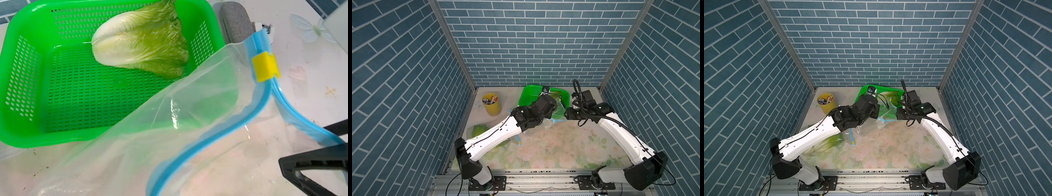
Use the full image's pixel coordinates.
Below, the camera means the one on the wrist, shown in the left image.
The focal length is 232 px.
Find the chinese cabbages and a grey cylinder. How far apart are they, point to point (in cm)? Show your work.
Chinese cabbages: pixel (141, 41), depth: about 40.5 cm
Grey cylinder: pixel (236, 22), depth: about 49.8 cm
Offset in the image plane: about 20.8 cm
Depth offset = 49.8 - 40.5 = 9.3 cm
Straight-line distance = sqrt(offset in the image plane^2 + depth offset^2) = sqrt(20.8^2 + 9.3^2) = 22.8 cm
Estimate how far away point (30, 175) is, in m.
0.381
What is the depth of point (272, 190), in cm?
37.6
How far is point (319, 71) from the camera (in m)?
0.491
